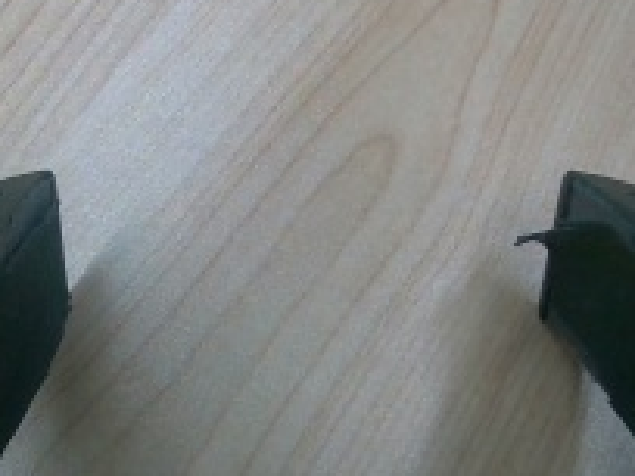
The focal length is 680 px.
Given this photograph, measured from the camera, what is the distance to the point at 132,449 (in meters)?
0.093

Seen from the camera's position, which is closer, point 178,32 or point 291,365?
point 291,365

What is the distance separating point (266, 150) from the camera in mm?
115

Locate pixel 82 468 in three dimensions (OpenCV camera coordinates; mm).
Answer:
(-33, 32, 91)

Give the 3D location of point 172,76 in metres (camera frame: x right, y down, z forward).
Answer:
(-0.026, -0.029, 0.119)

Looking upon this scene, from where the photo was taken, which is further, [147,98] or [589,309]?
[147,98]

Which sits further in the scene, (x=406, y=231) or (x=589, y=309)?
(x=406, y=231)

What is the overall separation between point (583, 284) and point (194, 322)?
54 millimetres

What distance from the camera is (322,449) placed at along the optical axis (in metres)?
0.096

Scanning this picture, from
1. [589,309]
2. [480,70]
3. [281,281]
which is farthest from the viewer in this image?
[480,70]

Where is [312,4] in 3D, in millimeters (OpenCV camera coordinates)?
(-1, -45, 129)

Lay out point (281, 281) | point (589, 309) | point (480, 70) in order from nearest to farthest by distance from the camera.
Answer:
1. point (589, 309)
2. point (281, 281)
3. point (480, 70)

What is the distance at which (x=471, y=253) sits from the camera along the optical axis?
11.0 centimetres

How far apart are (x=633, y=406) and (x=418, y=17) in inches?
3.24

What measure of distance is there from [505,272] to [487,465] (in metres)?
0.030

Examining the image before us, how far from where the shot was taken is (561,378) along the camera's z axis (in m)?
0.103

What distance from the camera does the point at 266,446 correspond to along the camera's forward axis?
0.312 ft

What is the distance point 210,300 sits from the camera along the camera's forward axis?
0.103 meters

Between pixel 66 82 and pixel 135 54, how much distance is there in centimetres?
1.3

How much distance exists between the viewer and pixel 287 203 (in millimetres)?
111

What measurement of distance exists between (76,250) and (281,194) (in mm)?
34

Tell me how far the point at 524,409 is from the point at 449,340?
0.046 ft

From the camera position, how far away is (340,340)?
0.102 meters
